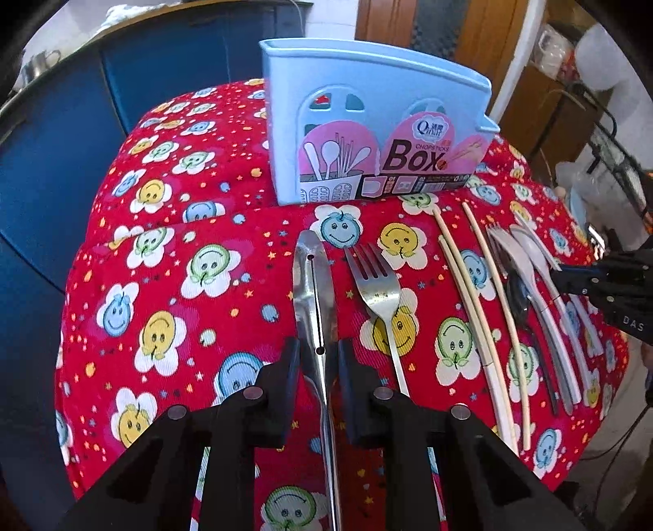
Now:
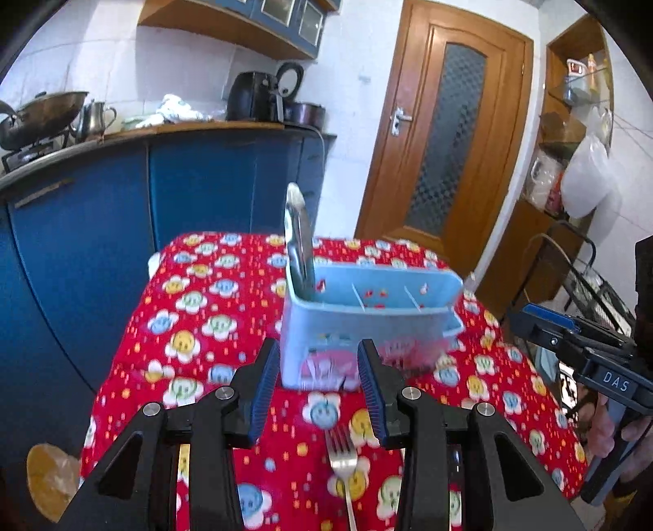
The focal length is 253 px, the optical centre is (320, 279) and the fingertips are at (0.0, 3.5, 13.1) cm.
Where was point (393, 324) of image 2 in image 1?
[417, 79]
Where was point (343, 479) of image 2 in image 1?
[384, 321]
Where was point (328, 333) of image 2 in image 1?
[328, 93]
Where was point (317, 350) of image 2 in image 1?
[316, 125]
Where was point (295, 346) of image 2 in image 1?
[284, 127]
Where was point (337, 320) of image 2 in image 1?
[337, 71]
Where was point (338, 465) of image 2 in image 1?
[373, 300]
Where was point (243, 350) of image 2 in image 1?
[224, 179]
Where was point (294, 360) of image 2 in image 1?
[286, 153]
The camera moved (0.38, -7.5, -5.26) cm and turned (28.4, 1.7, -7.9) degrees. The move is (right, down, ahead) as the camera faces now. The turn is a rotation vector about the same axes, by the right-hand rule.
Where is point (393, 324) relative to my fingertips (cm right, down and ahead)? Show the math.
In image 1: (417, 79)
Lens distortion: too large to triangulate
Estimated depth ≈ 19.4 cm
Right of the camera ≈ 5.8 cm
Down from the camera ≈ 3.5 cm
Offset = (right, down, depth) − fingertips = (5.8, 3.5, 19.4) − (0.0, 3.5, 13.1) = (5.8, 0.0, 6.3) cm
Is that point where the fingertips would close? no
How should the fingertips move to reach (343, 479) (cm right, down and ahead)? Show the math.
In image 1: (384, 321)
Lens distortion: too large to triangulate
Estimated depth ≈ 15.8 cm
Right of the camera ≈ 1.9 cm
Down from the camera ≈ 16.3 cm
Offset = (right, down, depth) − fingertips = (1.9, 16.3, 15.8) − (0.0, 3.5, 13.1) = (1.9, 12.8, 2.7) cm
Is that point where the fingertips would close? no
